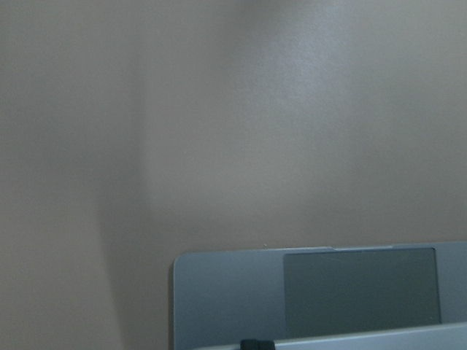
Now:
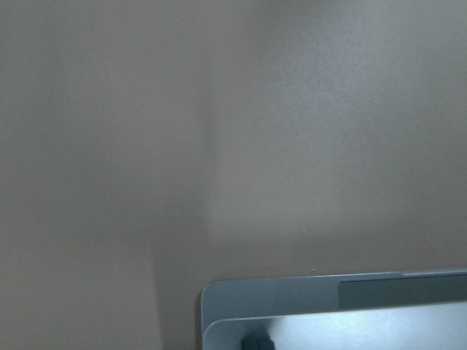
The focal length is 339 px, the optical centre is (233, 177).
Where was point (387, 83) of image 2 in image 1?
[331, 94]
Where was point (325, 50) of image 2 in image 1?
[282, 64]
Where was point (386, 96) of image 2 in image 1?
[330, 105]
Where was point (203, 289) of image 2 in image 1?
[175, 259]
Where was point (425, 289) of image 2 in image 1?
[352, 260]
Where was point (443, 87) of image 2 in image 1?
[376, 99]
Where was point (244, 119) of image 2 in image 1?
[213, 120]
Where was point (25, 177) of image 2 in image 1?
[23, 163]
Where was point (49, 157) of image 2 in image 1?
[44, 147]
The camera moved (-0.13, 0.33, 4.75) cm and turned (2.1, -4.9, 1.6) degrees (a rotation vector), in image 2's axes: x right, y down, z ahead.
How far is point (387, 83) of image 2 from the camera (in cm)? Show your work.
In image 1: (331, 94)
Lens distortion: small
Corrected for the turn = (331, 94) rotated by (-2.1, 4.9, -1.6) degrees = (360, 102)
Parallax in x = 360 - 387 = -27 px
Pixels from centre = 360 - 233 = 127 px
Depth = (focal length * move right - pixels from centre * move ahead) / parallax = (339 * (-0.13) - 127 * 4.75) / (-27) = (-44.07 - 603.25) / (-27) = -647.32 / (-27) = 24.0 cm
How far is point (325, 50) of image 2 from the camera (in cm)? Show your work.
In image 1: (282, 64)
Lens distortion: small
Corrected for the turn = (282, 64) rotated by (-2.1, 4.9, -1.6) degrees = (308, 74)
Parallax in y = 74 - 50 = 24 px
Pixels from centre = 74 - 177 = -103 px
Depth = (focal length * move down - pixels from centre * move ahead) / parallax = (339 * 0.33 - (-103) * 4.75) / 24 = (111.87 - (-489.25)) / 24 = 601.12 / 24 = 25.0 cm
